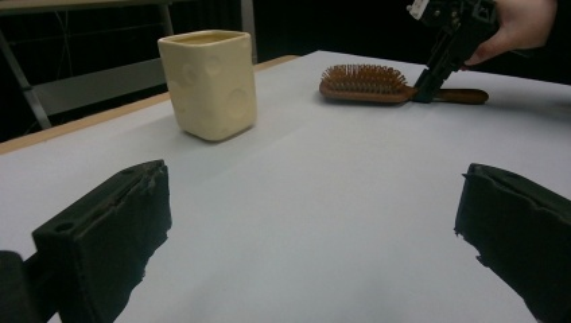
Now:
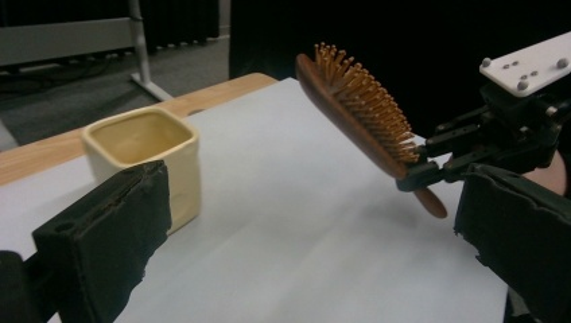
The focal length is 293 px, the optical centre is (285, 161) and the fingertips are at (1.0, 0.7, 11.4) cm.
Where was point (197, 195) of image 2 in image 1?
[253, 101]
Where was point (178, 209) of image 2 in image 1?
[237, 107]
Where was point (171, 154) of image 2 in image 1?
[231, 41]
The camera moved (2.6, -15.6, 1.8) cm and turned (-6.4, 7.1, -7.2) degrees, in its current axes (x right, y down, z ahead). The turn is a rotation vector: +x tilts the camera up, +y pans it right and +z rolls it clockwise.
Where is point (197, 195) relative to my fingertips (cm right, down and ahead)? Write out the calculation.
Match in image 1: (253, 101)
Lens distortion: small
With the camera's turn undone = (253, 101) rotated by (6.4, -7.1, 7.2) degrees = (224, 58)
Parallax in y = 58 − 195 = -137 px
Pixels from centre = 58 − 161 = -103 px
Depth = (focal length × move down − pixels from centre × move ahead) / parallax = (293 × (-15.6) − (-103) × 1.8) / (-137) = (-4570.8 − (-185.4)) / (-137) = -4385.4 / (-137) = 32.0 cm
Right of the camera = (x − centre x) × depth / focal length = (197 − 285) × 32.0 / 293 = -9.6 cm
Down from the camera = (y − centre y) × depth / focal length = (195 − 161) × 32.0 / 293 = 3.7 cm
Offset = (right, down, depth) − fingertips = (-9.6, 3.7, 32.0) − (1.0, 0.7, 11.4) = (-10.6, 3.0, 20.6) cm
Between the fingers? no
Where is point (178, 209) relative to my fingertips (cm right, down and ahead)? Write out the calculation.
Match in image 1: (237, 107)
Lens distortion: small
With the camera's turn undone = (237, 107) rotated by (6.4, -7.1, 7.2) degrees = (207, 62)
Parallax in y = 62 − 209 = -147 px
Pixels from centre = 62 − 161 = -99 px
Depth = (focal length × move down − pixels from centre × move ahead) / parallax = (293 × (-15.6) − (-99) × 1.8) / (-147) = (-4570.8 − (-178.2)) / (-147) = -4392.6 / (-147) = 29.9 cm
Right of the camera = (x − centre x) × depth / focal length = (178 − 285) × 29.9 / 293 = -10.9 cm
Down from the camera = (y − centre y) × depth / focal length = (209 − 161) × 29.9 / 293 = 4.9 cm
Offset = (right, down, depth) − fingertips = (-10.9, 4.9, 29.9) − (1.0, 0.7, 11.4) = (-11.9, 4.2, 18.5) cm
Between the fingers? no
